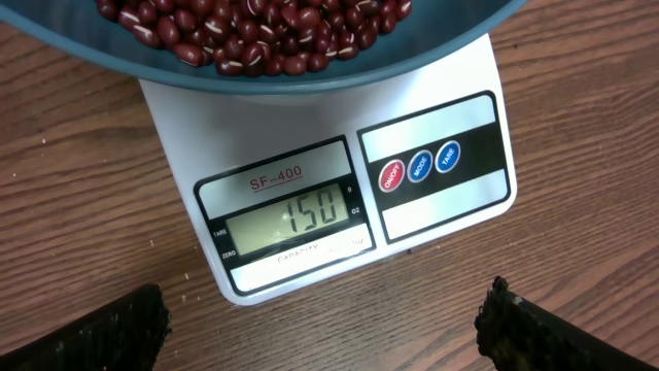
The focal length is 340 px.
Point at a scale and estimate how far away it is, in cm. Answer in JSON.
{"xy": [327, 178], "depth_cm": 14.8}
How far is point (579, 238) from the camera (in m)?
0.192
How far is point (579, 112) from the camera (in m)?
0.187
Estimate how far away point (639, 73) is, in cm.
19.1
